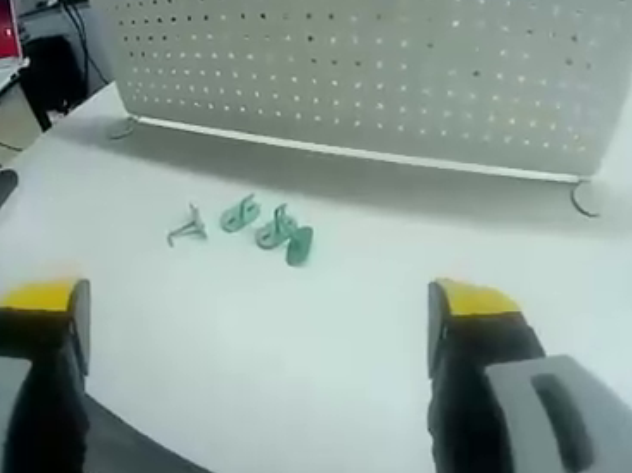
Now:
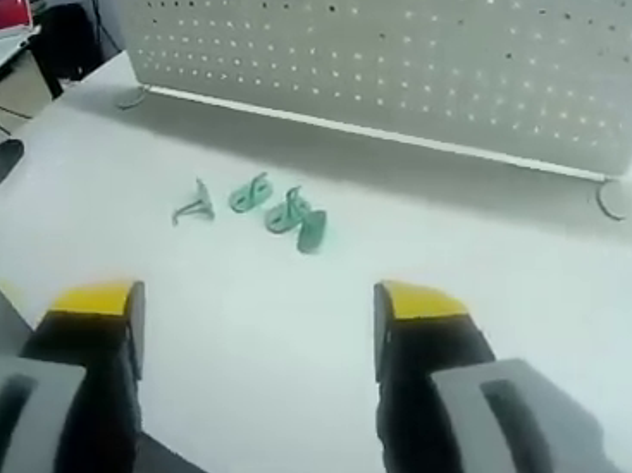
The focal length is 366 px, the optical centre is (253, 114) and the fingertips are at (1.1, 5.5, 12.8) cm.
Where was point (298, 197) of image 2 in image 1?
[285, 215]
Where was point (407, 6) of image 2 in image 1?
[379, 32]
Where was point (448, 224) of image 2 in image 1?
[428, 233]
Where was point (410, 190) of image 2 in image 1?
[392, 203]
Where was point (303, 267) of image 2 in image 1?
[293, 280]
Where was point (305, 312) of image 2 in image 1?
[297, 321]
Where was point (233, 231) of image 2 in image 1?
[225, 249]
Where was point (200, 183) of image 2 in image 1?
[192, 206]
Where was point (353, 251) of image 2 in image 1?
[341, 263]
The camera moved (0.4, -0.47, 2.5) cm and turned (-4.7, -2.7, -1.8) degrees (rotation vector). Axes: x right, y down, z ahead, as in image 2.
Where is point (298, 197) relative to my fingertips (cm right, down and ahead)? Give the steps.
In image 1: (285, 215)
Lens distortion: too large to triangulate
Depth by eye ≈ 35.5 cm
Right of the camera ≈ 4.5 cm
Down from the camera ≈ 8.2 cm
Offset = (right, down, depth) − fingertips = (4.5, 8.2, 35.5) − (1.1, 5.5, 12.8) = (3.4, 2.7, 22.7) cm
If I closed now, would that point be between the fingertips? no
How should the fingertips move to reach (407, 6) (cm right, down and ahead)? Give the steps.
In image 1: (379, 32)
Lens distortion: too large to triangulate
Depth by eye ≈ 30.5 cm
Right of the camera ≈ 14.2 cm
Down from the camera ≈ -10.0 cm
Offset = (right, down, depth) − fingertips = (14.2, -10.0, 30.5) − (1.1, 5.5, 12.8) = (13.1, -15.5, 17.7) cm
If I closed now, would that point be between the fingertips? no
